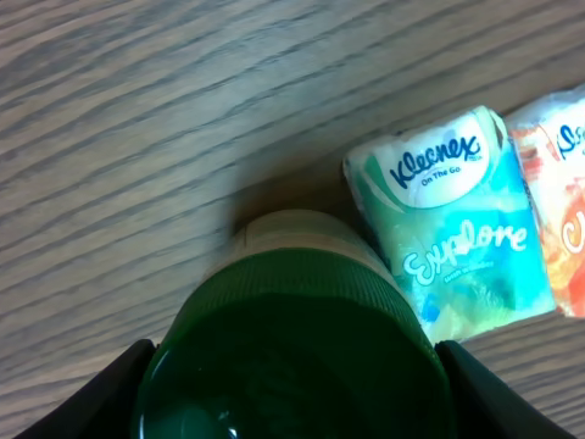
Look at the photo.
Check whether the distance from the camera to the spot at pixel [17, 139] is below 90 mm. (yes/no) No.
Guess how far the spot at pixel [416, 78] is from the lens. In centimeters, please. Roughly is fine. 14 cm or so.
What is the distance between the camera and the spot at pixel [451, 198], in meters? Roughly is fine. Its depth is about 0.13 m.
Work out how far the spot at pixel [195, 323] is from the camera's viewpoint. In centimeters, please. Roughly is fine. Somewhere near 8 cm.
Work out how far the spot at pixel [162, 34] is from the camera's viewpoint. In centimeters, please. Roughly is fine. Estimated at 14 cm.
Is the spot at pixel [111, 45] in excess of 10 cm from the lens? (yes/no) Yes.
